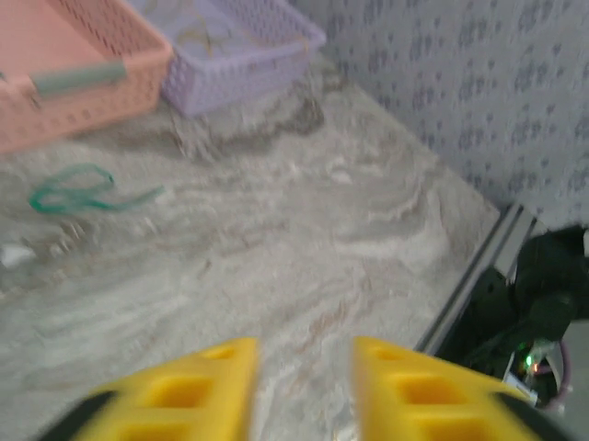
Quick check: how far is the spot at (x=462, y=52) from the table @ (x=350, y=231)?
39.8 cm or so.
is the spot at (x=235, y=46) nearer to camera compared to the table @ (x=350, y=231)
No.
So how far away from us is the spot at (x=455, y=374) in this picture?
Its depth is about 6.9 cm.
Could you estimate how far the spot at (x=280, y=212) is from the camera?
41.4 cm.
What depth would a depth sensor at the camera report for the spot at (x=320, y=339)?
The spot at (x=320, y=339) sits about 34.1 cm away.
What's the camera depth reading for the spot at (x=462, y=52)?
Around 60.1 cm.
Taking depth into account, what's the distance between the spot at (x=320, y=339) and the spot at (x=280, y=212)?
About 14.8 cm.
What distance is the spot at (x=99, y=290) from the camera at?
About 29.1 cm from the camera.
